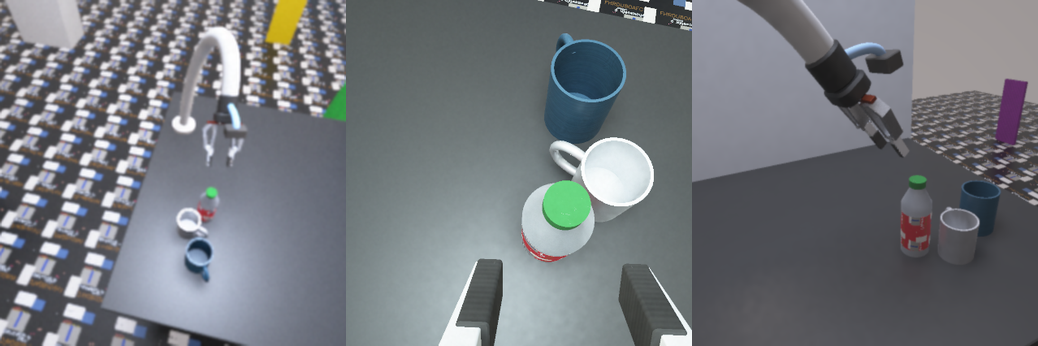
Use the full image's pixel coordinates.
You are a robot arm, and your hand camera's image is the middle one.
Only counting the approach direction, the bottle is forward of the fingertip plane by 0.076 metres.
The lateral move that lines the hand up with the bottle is 0.006 metres right.
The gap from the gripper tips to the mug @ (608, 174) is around 0.261 metres.
